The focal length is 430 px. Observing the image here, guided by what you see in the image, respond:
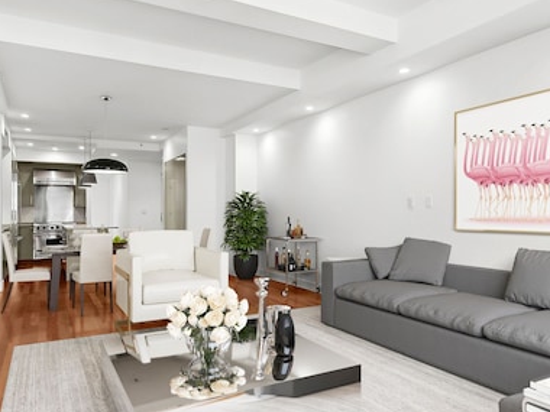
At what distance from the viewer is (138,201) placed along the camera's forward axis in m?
11.7

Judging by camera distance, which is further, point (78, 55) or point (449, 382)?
point (78, 55)

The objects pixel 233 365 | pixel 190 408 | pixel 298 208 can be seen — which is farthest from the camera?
pixel 298 208

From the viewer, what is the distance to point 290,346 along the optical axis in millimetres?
2343

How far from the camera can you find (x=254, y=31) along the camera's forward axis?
14.6ft

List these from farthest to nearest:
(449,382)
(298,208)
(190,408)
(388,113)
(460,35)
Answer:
1. (298,208)
2. (388,113)
3. (460,35)
4. (449,382)
5. (190,408)

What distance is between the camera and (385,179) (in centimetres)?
504

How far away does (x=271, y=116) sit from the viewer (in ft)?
21.7

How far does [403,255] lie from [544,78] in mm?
1938

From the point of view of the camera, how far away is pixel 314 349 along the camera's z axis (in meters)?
2.61

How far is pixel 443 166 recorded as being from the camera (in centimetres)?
433

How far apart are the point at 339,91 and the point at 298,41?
2.89 feet

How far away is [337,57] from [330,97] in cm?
67

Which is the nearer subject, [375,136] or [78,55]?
[78,55]

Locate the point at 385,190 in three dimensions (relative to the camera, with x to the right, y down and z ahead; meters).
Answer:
(1.30, -0.18, 5.02)

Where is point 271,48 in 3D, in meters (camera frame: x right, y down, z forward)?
(-0.04, -1.79, 4.93)

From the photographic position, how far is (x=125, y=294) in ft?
13.2

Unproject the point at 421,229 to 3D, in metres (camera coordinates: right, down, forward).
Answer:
(1.55, 0.25, 4.52)

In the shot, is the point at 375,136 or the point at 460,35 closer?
the point at 460,35

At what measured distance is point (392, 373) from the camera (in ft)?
9.85

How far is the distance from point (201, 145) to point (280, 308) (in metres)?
6.09

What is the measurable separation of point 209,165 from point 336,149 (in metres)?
3.01

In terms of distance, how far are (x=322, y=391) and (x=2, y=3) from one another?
4.13 meters
